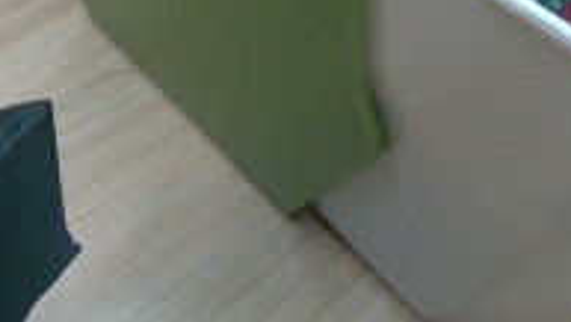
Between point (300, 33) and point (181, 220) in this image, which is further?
point (181, 220)

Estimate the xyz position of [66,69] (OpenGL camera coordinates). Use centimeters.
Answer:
(-7.9, 3.3, -23.1)

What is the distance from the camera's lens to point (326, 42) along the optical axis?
121 millimetres

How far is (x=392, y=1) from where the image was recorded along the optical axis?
0.329ft

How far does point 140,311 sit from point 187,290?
0.014 metres

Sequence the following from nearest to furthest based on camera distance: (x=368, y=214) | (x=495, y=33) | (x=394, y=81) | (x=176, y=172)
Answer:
(x=495, y=33) < (x=394, y=81) < (x=368, y=214) < (x=176, y=172)

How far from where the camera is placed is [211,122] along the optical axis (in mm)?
200

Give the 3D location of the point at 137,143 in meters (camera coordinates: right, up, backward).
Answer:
(-0.049, 0.006, -0.213)

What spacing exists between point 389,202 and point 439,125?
0.049 metres

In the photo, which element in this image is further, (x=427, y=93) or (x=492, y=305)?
(x=492, y=305)

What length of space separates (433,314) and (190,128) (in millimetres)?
99

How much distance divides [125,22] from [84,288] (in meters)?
0.086

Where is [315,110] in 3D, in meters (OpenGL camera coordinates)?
(0.006, 0.011, -0.141)

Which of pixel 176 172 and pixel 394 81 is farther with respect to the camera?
pixel 176 172

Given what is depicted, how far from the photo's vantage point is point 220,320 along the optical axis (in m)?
0.180

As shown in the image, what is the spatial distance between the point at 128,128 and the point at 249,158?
50 mm

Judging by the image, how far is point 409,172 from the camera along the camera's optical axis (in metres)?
0.127

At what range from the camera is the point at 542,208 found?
0.304 feet

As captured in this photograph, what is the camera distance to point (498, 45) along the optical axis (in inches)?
3.15

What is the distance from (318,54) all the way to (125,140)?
106 mm

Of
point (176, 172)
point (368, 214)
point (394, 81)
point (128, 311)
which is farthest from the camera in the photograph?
point (176, 172)

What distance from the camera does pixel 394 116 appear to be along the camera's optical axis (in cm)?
12.0

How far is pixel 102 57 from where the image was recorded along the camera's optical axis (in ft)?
0.769
